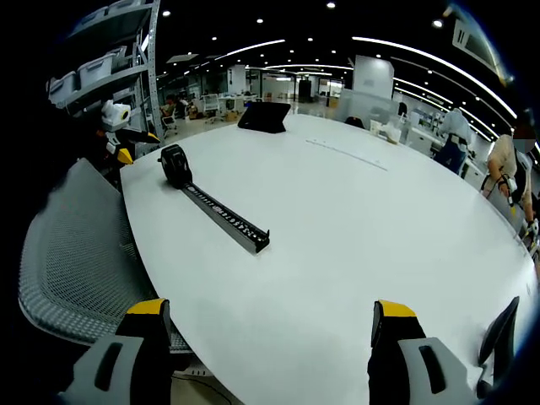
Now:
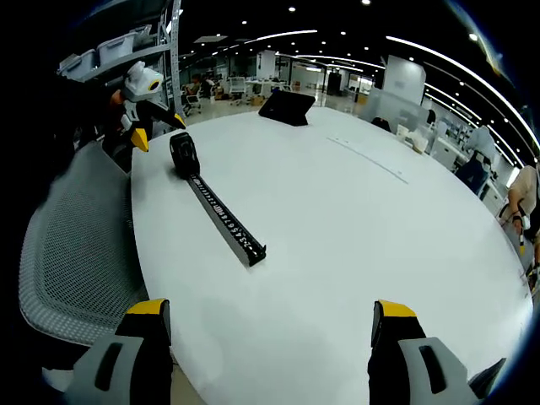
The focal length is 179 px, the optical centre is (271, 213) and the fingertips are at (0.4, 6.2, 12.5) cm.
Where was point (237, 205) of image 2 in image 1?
[234, 204]
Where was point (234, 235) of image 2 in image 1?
[237, 228]
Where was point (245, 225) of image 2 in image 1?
[245, 219]
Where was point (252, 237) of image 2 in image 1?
[255, 227]
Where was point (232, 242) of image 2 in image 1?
[235, 234]
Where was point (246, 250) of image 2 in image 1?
[251, 238]
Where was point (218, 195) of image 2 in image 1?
[214, 197]
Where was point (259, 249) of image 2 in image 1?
[263, 235]
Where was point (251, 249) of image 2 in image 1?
[255, 236]
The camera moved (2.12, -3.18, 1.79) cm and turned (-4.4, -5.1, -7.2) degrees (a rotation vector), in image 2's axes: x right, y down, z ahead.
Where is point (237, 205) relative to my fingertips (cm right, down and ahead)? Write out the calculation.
In image 1: (234, 204)
Lens distortion: small
Corrected for the turn = (234, 204) rotated by (4.4, 5.1, 7.2) degrees = (252, 187)
Parallax in y = 187 - 205 = -18 px
Pixels from centre = 187 - 213 = -26 px
Depth = (focal length × move down - pixels from centre × move ahead) / parallax = (179 × (-3.18) - (-26) × 1.79) / (-18) = (-569.22 - (-46.54)) / (-18) = -522.68 / (-18) = 29.0 cm
Right of the camera = (x - centre x) × depth / focal length = (237 - 271) × 29.0 / 179 = -5.5 cm
Down from the camera = (y - centre y) × depth / focal length = (205 - 213) × 29.0 / 179 = -1.3 cm
Offset = (right, down, depth) - fingertips = (-5.5, -1.3, 29.0) - (0.4, 6.2, 12.5) = (-5.9, -7.5, 16.5) cm
Is that point where the fingertips would close? no
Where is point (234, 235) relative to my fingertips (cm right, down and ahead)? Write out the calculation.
In image 1: (237, 228)
Lens distortion: small
Corrected for the turn = (237, 228) rotated by (4.4, 5.1, 7.2) degrees = (253, 211)
Parallax in y = 211 - 235 = -24 px
Pixels from centre = 211 - 213 = -2 px
Depth = (focal length × move down - pixels from centre × move ahead) / parallax = (179 × (-3.18) - (-2) × 1.79) / (-24) = (-569.22 - (-3.58)) / (-24) = -565.64 / (-24) = 23.6 cm
Right of the camera = (x - centre x) × depth / focal length = (234 - 271) × 23.6 / 179 = -4.9 cm
Down from the camera = (y - centre y) × depth / focal length = (235 - 213) × 23.6 / 179 = 2.9 cm
Offset = (right, down, depth) - fingertips = (-4.9, 2.9, 23.6) - (0.4, 6.2, 12.5) = (-5.3, -3.3, 11.1) cm
Is that point where the fingertips would close? no
